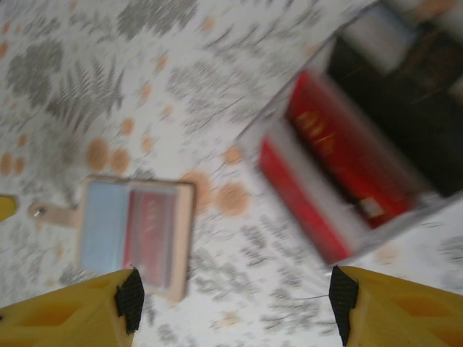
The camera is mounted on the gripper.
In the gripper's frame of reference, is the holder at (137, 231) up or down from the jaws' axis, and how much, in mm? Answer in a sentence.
The gripper's vertical error to the holder at (137, 231), expressed in its own frame, is 96 mm down.
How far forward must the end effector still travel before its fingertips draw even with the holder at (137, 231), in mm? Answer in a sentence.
The remaining forward travel before the fingers are even with the holder at (137, 231) is 156 mm.
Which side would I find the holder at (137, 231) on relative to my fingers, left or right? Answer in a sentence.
Compared with the jaws, the holder at (137, 231) is off to the left.
